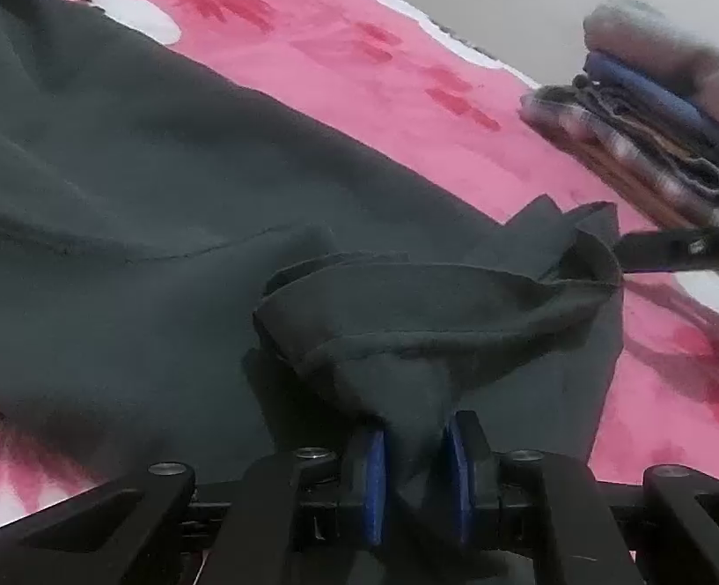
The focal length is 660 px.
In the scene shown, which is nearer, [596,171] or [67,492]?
[67,492]

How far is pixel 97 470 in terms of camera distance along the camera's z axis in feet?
0.466

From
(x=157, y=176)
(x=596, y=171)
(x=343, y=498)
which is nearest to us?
(x=343, y=498)

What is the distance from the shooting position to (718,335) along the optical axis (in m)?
0.370

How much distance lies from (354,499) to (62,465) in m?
0.083

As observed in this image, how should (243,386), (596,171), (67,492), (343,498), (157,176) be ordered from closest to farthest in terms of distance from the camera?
(343,498) < (67,492) < (243,386) < (157,176) < (596,171)

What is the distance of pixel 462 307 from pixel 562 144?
446mm

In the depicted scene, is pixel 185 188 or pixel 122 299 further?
pixel 185 188

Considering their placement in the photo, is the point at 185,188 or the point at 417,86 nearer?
the point at 185,188

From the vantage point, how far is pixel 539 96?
22.59 inches

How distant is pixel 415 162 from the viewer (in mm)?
399

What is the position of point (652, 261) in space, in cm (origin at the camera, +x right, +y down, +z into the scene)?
(14.2, -1.5, 29.8)

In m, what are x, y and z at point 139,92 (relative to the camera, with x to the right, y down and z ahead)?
(-0.103, -0.091, 0.284)

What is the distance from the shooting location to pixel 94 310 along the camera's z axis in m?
0.165

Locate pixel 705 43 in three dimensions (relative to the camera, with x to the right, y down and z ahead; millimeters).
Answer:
(273, -199, 448)

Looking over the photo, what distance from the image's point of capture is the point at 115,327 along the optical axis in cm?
16.3

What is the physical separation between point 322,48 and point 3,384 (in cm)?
43.5

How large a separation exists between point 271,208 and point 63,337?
0.439 feet

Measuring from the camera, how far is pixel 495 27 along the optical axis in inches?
59.52

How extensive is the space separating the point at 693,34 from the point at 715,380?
1.004 ft

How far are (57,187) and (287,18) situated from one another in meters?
0.403

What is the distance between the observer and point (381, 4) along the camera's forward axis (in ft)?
2.398

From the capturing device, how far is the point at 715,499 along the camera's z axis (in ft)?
0.267
